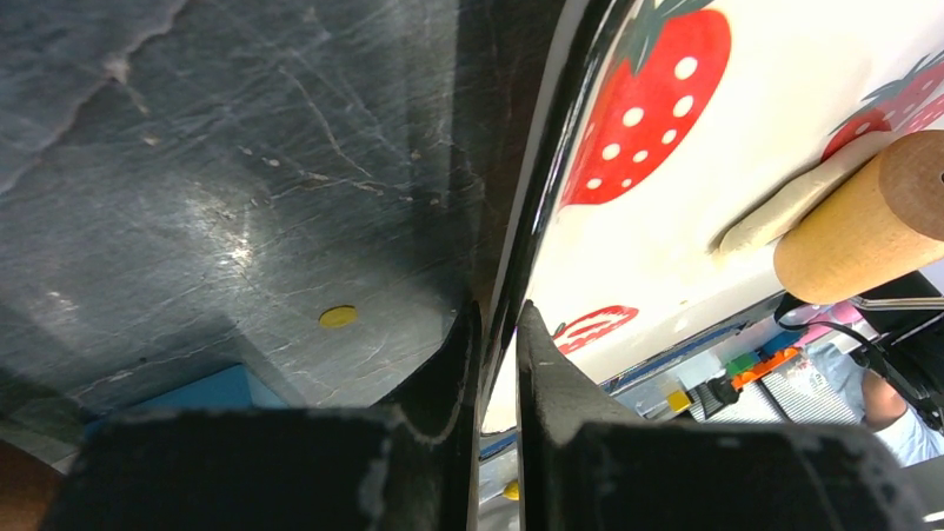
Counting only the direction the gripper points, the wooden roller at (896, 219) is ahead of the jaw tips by 36 mm.
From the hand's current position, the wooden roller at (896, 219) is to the right.
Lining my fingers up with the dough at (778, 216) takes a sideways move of 105 mm to the right.
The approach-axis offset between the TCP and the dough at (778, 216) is 50 mm.
